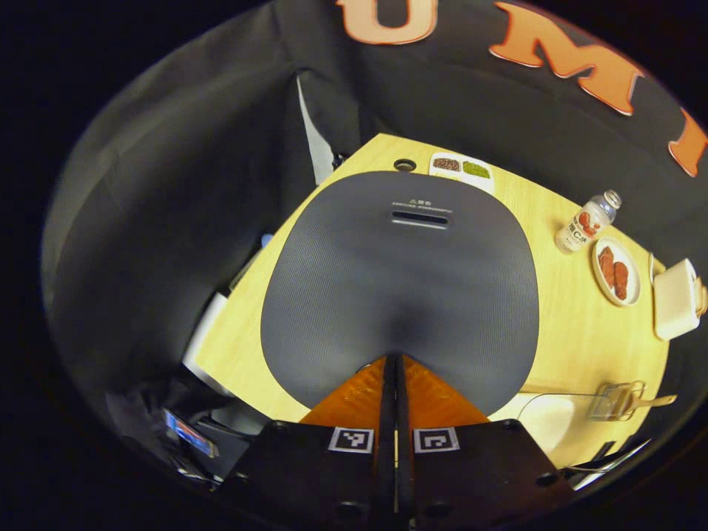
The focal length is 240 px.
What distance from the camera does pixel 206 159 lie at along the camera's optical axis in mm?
539

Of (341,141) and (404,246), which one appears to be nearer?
(404,246)

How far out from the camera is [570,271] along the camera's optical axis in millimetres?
321

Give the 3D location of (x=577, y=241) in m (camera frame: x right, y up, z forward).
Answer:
(0.422, 0.057, 0.298)

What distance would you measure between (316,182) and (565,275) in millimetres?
1291

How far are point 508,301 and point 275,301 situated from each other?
175mm

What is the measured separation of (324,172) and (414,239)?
3.818 ft

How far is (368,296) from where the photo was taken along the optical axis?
0.532 ft

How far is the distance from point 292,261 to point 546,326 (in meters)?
0.398

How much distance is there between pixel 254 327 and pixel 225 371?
111mm

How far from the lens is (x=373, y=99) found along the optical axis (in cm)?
62.4

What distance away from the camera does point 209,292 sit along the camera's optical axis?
34.39 inches

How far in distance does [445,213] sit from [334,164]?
3.451 ft

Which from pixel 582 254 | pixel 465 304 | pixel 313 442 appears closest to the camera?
pixel 313 442

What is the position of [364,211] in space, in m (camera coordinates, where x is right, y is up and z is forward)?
(0.008, 0.052, 0.196)

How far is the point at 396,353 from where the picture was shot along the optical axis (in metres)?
0.143

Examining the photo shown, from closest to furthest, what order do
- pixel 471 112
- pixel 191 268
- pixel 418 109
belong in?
pixel 471 112, pixel 418 109, pixel 191 268

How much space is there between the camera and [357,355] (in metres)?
0.145

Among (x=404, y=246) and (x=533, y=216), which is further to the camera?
(x=533, y=216)

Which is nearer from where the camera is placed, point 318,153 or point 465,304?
point 465,304

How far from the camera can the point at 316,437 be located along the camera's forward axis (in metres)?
0.058

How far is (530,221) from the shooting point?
1.307 ft

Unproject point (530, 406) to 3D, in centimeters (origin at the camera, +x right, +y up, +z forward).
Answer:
(24.2, -23.5, 20.6)
